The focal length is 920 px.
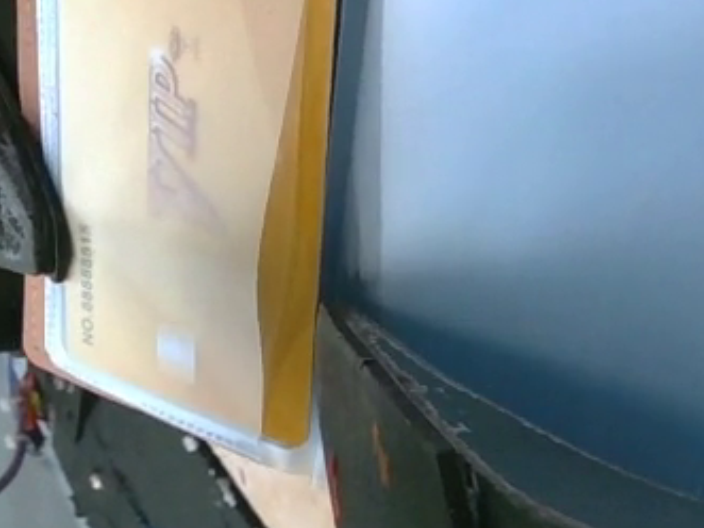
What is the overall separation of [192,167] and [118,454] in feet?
1.01

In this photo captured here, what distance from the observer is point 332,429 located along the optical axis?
0.435 feet

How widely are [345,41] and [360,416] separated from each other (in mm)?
54

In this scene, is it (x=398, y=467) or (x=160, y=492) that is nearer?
(x=398, y=467)

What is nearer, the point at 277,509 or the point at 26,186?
the point at 26,186

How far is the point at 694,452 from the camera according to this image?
0.376ft

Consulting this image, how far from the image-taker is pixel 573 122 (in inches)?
4.54

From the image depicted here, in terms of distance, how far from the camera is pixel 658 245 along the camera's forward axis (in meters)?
0.11

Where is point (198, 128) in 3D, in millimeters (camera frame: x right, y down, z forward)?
(-25, -22, 146)

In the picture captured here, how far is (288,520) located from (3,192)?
0.579ft

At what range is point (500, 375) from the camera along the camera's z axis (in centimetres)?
12.9

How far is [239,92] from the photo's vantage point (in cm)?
14.0

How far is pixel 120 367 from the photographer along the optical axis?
16.9 centimetres

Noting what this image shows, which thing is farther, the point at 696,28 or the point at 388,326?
the point at 388,326

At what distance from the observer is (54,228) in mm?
166

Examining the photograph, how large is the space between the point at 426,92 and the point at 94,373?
0.09 metres

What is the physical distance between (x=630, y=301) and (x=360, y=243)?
40 millimetres

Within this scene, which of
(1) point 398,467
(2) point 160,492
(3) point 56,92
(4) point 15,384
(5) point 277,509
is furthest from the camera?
(4) point 15,384

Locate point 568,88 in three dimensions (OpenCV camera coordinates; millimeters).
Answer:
(25, -21, 115)

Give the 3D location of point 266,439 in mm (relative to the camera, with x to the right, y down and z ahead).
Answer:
(-15, 29, 157)

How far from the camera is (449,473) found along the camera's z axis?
86 millimetres

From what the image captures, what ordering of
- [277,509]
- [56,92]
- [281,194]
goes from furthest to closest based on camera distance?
[277,509] > [56,92] > [281,194]
